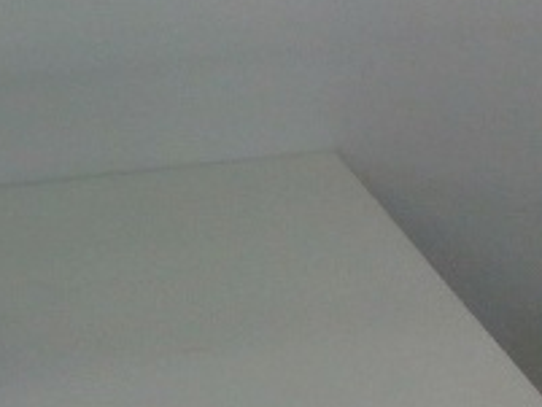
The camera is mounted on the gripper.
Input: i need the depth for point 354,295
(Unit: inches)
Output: 21.6
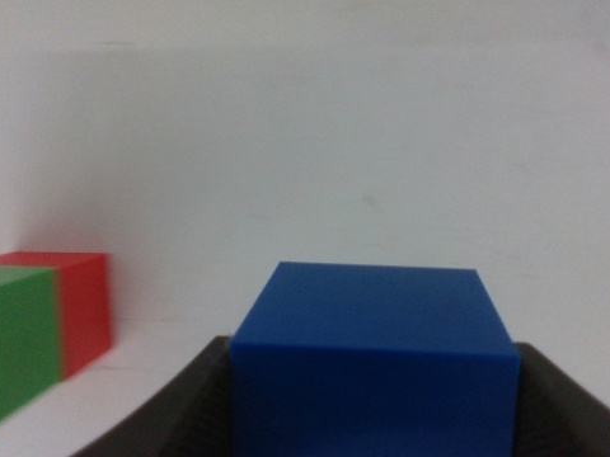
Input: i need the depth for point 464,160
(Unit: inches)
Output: 11.1
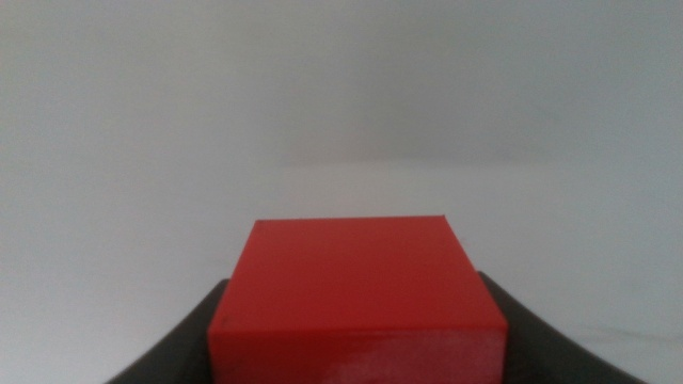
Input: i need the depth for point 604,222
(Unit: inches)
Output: 7.3
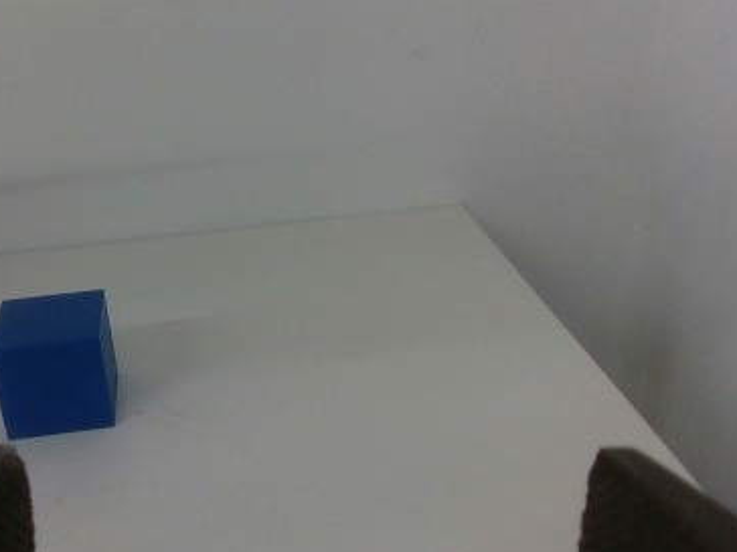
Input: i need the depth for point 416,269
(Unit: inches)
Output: 23.5
